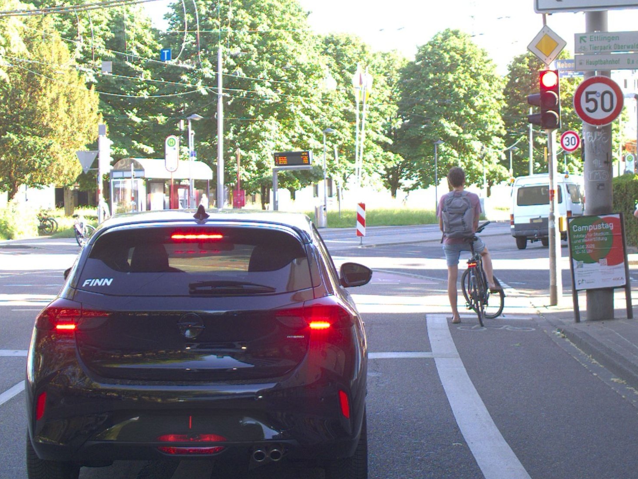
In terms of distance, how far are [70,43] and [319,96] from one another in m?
17.0

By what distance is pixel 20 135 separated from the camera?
61.9 m

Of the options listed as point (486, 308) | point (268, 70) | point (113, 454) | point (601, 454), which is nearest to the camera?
point (113, 454)

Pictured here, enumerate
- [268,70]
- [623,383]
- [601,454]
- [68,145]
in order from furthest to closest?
[268,70] > [68,145] > [623,383] > [601,454]

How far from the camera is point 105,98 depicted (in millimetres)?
64372

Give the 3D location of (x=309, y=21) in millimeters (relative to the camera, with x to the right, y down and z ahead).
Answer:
(-470, -10998, 75451)

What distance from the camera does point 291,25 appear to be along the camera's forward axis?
7560 cm

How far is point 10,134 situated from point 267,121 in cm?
2375

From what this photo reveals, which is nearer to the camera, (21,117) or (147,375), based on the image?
(147,375)

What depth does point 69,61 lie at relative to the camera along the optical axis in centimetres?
6283

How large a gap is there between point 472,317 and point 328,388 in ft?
36.7

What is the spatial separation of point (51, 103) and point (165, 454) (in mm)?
56748

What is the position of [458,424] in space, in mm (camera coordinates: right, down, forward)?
(945, 1239, 10087)

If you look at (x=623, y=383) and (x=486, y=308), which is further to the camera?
(x=486, y=308)

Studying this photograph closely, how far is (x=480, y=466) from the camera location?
861 centimetres

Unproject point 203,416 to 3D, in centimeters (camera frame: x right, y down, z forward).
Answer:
(-54, 81, 690)

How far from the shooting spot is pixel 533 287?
25256 mm

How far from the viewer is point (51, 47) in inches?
2489

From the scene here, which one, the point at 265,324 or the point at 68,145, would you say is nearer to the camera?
the point at 265,324

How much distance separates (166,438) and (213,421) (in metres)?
0.23

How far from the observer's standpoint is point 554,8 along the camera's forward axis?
57.4 feet

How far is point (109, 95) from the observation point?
64.5 meters

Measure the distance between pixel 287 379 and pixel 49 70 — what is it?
58.0 metres
